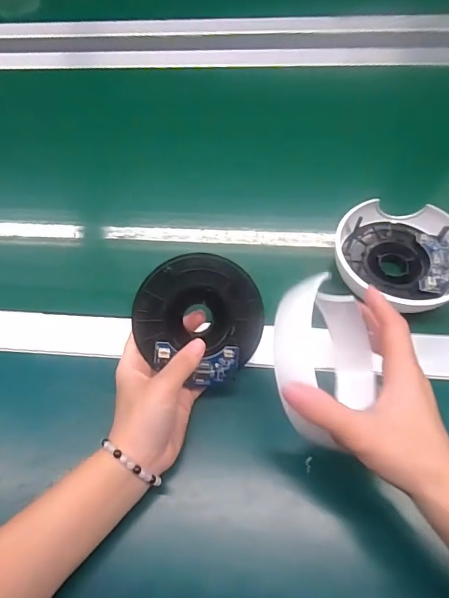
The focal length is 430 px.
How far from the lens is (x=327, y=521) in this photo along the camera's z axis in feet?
1.05

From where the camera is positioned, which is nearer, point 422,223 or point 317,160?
point 422,223

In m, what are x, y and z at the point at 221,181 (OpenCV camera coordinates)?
(-0.013, -0.321, 1.176)

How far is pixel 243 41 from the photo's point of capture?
855 mm

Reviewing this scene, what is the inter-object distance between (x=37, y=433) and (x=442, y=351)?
512 mm

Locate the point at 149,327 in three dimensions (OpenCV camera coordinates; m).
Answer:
(-0.061, 0.023, 0.334)

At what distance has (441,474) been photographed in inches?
9.38

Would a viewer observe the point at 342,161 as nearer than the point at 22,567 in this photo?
No

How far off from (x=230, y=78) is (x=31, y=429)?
3.069 feet

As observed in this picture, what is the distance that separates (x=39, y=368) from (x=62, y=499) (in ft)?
0.41

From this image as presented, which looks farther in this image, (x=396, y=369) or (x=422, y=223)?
(x=422, y=223)

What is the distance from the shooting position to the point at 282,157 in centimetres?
112.6

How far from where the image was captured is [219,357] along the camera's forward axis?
0.34 meters

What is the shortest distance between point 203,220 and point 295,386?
1.03 metres

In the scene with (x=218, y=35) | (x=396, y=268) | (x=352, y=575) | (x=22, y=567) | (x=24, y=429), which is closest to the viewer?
(x=22, y=567)

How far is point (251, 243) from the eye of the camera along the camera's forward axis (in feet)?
1.49

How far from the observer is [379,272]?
0.42 m

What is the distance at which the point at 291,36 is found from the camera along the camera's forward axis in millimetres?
836

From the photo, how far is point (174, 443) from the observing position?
313 millimetres

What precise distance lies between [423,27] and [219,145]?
1.708ft

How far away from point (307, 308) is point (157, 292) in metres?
0.12

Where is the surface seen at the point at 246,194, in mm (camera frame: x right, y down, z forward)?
(54, -286, 1187)

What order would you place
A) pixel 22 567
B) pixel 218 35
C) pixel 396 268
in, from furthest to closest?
pixel 218 35 > pixel 396 268 > pixel 22 567
